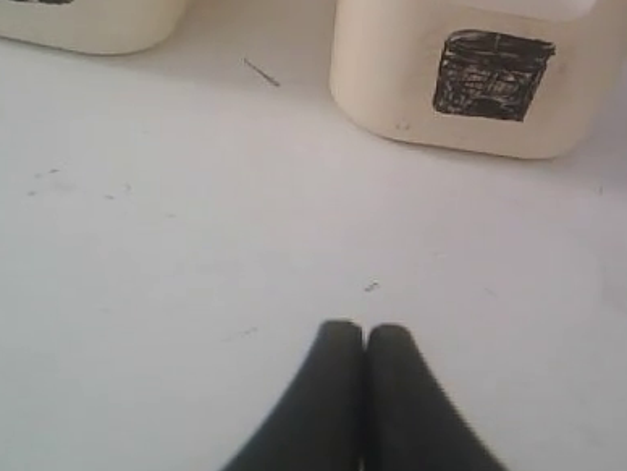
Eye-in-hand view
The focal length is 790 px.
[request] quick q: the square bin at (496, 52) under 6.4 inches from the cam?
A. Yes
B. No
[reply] B.
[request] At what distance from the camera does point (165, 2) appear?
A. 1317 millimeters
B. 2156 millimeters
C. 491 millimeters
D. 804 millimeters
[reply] C.
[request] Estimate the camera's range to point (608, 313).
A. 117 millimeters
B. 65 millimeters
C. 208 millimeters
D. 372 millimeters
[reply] D.
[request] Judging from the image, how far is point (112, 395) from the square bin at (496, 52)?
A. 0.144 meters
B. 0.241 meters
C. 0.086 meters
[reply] B.
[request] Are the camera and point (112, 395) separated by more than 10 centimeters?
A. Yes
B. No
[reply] A.
